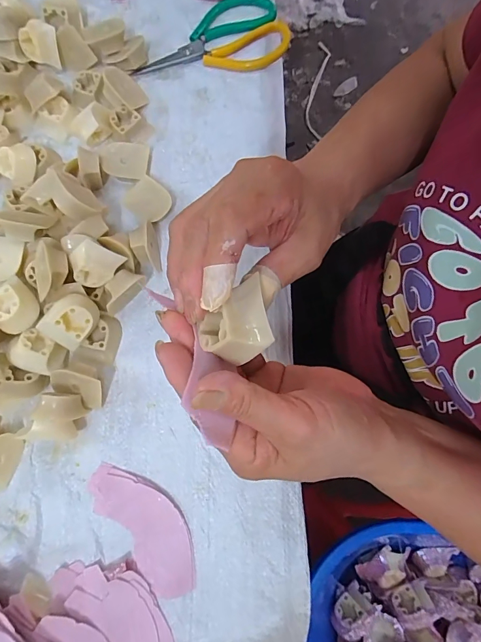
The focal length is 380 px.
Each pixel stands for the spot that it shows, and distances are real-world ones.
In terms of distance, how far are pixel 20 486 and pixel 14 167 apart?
321 mm

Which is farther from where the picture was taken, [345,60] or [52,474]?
[345,60]

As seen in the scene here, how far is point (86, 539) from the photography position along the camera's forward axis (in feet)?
1.138

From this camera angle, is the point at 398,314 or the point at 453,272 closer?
the point at 453,272

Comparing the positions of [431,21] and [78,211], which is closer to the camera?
[78,211]

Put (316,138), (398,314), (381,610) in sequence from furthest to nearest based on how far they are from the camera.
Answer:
(316,138) → (381,610) → (398,314)

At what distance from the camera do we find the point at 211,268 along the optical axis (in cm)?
18.9

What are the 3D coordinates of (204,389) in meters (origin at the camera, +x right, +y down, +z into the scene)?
(-0.018, 0.034, 0.184)

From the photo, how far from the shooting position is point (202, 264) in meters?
0.195

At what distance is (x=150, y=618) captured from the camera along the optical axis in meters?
0.325

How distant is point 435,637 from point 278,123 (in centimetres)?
62.7

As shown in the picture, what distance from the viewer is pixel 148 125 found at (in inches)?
17.13

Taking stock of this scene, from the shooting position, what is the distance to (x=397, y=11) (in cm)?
132.6

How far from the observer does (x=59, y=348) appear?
0.364 metres

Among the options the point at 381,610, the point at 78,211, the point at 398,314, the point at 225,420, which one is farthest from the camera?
the point at 381,610

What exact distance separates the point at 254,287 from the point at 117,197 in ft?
0.948

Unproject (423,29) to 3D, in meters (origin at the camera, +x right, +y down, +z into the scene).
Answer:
(0.632, -1.004, 1.302)

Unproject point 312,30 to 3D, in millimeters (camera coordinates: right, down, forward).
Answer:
(248, -999, 1300)

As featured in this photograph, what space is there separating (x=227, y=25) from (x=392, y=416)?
0.478 metres

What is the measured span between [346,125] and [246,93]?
209 mm

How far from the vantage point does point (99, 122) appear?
402mm

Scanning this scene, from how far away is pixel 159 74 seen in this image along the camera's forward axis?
0.448 meters

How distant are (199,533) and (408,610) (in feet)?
0.972
